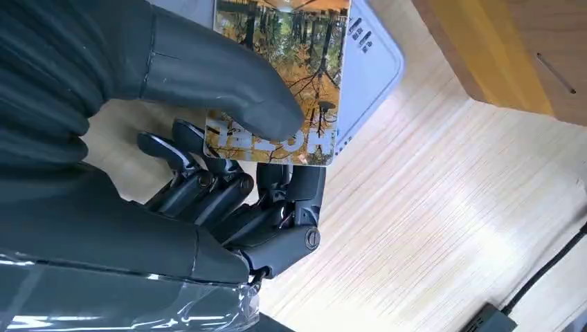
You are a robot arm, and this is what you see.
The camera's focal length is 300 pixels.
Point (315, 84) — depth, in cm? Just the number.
11.5
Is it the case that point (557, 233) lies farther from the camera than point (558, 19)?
Yes
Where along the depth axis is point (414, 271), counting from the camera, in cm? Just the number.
27.3
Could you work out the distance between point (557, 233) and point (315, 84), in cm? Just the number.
37.2
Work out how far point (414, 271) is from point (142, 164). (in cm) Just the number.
24.2
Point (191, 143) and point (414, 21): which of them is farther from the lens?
point (414, 21)
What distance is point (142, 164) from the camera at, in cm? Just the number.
17.6
